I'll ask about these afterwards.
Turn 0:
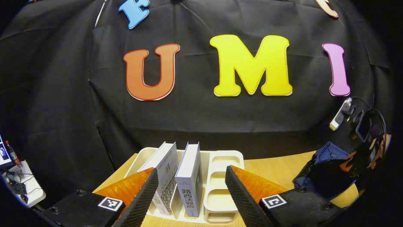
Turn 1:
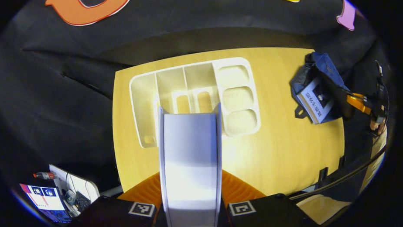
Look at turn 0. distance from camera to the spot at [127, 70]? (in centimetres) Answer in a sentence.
From where the picture was taken, the spot at [127, 70] is about 60.3 centimetres away.
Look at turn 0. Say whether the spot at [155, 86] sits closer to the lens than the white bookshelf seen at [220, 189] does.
no
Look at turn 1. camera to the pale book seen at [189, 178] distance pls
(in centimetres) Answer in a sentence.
The depth of the pale book seen at [189, 178] is 8.2 centimetres.
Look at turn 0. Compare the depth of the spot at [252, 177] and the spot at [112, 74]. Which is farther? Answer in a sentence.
Comparing the spot at [252, 177] with the spot at [112, 74], the object at greater depth is the spot at [112, 74].
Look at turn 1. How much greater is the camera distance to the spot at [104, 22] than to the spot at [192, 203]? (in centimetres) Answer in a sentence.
The range offset of the spot at [104, 22] beyond the spot at [192, 203] is 18.1 centimetres.
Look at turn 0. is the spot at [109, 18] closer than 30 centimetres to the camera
no
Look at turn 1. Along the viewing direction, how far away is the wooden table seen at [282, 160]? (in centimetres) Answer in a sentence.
In camera coordinates, the wooden table seen at [282, 160] has a depth of 44.8 centimetres.
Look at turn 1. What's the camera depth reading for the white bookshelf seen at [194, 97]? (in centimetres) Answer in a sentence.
The white bookshelf seen at [194, 97] lies at roughly 51.6 centimetres from the camera.
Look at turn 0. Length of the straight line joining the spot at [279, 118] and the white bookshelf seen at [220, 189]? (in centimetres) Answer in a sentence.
The distance of the spot at [279, 118] from the white bookshelf seen at [220, 189] is about 39.6 centimetres.
